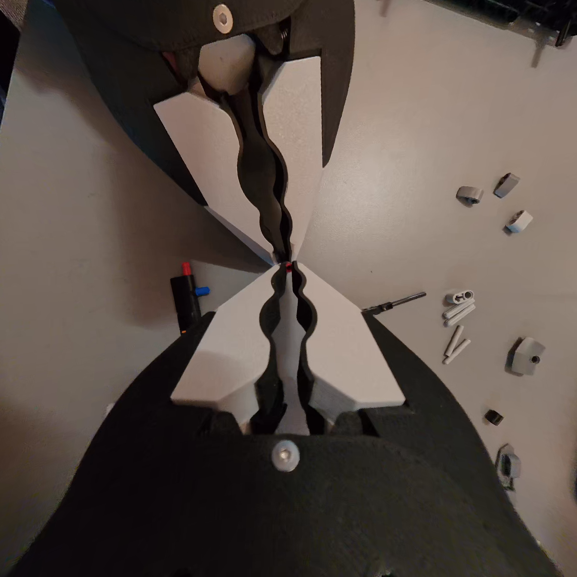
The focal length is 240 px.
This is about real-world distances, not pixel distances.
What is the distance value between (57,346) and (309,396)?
185 millimetres

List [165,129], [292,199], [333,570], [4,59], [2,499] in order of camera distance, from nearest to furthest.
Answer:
[333,570] < [165,129] < [292,199] < [2,499] < [4,59]

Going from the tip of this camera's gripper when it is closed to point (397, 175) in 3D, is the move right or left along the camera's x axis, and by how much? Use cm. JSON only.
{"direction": "right", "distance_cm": 7.7}

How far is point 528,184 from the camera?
17.7cm

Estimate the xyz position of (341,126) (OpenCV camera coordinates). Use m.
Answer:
(0.037, -0.113, 0.169)

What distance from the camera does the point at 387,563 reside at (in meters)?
0.037

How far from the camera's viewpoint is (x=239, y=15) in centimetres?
7.5

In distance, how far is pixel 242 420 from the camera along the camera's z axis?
0.073 m

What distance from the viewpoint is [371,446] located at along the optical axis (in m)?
0.051

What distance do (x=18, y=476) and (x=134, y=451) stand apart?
20.6 centimetres

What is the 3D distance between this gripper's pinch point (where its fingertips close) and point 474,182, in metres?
0.149

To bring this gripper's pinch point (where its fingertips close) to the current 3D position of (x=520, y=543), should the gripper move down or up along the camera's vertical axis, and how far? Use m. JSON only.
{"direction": "down", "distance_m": 0.059}

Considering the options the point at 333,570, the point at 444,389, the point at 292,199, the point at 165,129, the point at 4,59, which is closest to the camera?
the point at 333,570

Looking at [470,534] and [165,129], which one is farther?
[165,129]

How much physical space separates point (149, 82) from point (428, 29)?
0.203 m

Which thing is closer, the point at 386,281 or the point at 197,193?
the point at 197,193

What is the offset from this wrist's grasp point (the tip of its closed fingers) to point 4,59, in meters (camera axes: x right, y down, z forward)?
(-0.257, -0.192, 0.066)

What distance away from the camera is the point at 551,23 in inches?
6.68

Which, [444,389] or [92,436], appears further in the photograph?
[92,436]

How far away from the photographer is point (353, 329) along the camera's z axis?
3.40 inches

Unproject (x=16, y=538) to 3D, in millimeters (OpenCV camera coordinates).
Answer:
(-185, 170, 164)

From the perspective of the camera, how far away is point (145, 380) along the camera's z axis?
0.224 feet

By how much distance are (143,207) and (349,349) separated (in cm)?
16.4

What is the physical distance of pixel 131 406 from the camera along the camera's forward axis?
0.203 feet

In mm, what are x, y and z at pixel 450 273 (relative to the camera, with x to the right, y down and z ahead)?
(118, -11, 176)

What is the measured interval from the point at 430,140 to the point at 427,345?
0.148 m

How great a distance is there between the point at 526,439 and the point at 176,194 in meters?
0.312
